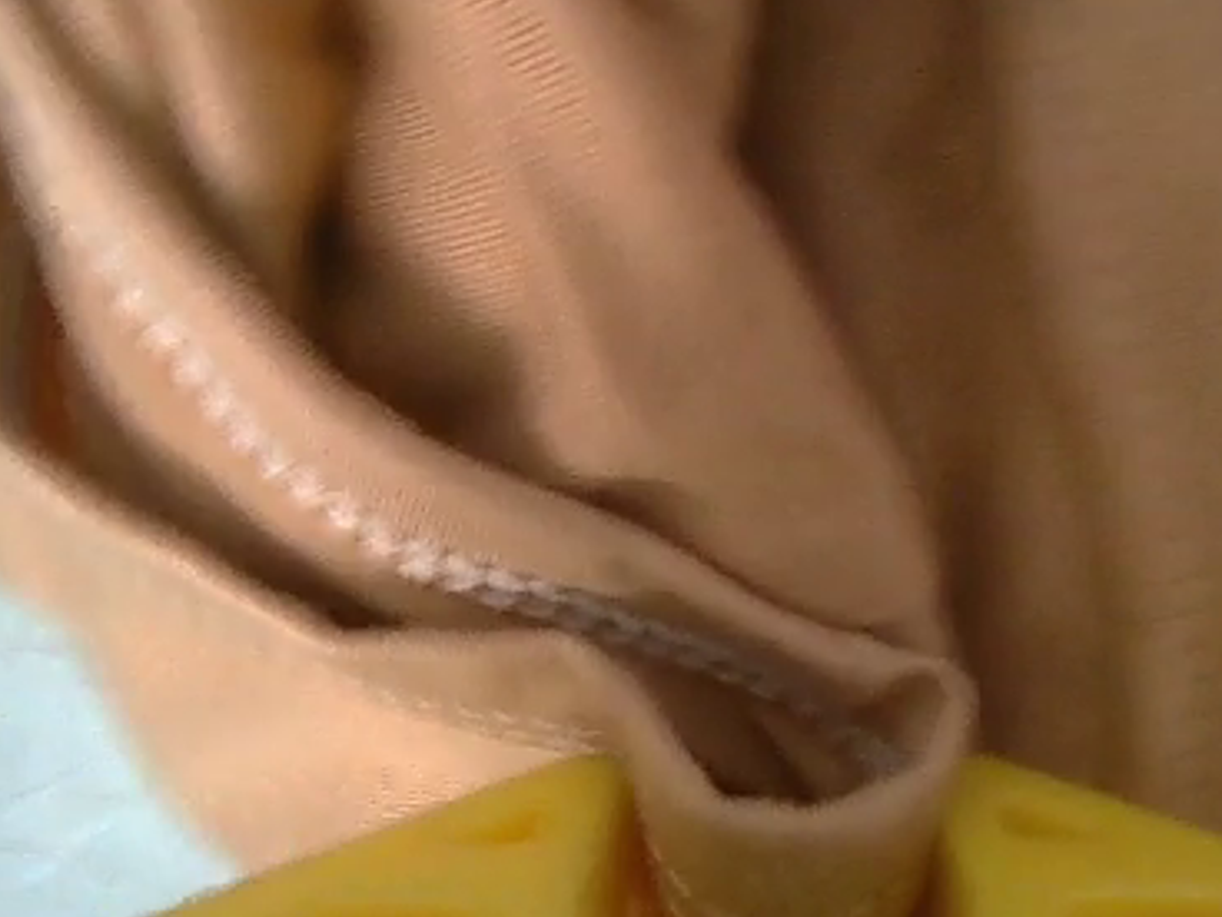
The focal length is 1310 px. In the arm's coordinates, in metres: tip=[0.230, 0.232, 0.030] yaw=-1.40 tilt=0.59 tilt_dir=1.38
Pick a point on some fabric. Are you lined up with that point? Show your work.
Fabric: at (725, 161)
Where the gripper would land: (772, 822)
Error right in the image ≈ -0.001 m
Error up in the image ≈ 0.048 m
Image right, in the arm's axes = (cos(yaw), sin(yaw)) = (cos(-1.40), sin(-1.40)) = (0.170, -0.985)
Image up, in the arm's axes = (-sin(yaw), cos(yaw)) = (0.985, 0.170)
Move = error right × image right + error up × image up = -0.001 × (0.170, -0.985) + 0.048 × (0.985, 0.170) = (0.047, 0.009) m
Goal = tip + move = (0.230, 0.232) + (0.047, 0.009) = (0.277, 0.241) m
Distance to move = √(0.047² + 0.009²) = 0.048 m
Lined up (within 0.02 m)? 0.048 ≥ 0.02, so no
